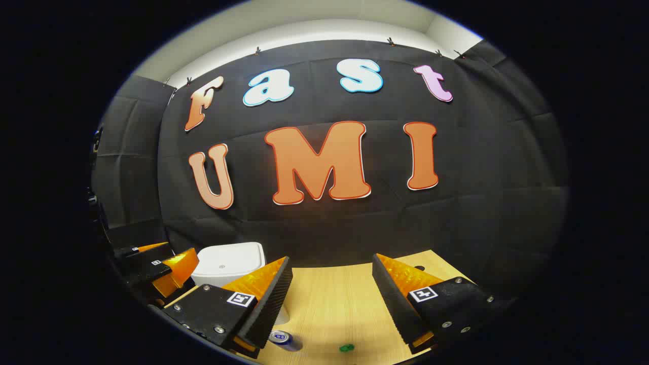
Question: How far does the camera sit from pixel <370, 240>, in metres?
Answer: 0.612 m

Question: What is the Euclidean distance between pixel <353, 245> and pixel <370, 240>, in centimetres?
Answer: 7.4 cm

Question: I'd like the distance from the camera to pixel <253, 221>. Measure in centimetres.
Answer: 61.4 cm

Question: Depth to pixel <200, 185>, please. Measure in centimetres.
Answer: 57.3 cm

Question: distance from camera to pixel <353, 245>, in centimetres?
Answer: 61.7 cm

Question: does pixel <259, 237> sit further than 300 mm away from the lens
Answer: yes

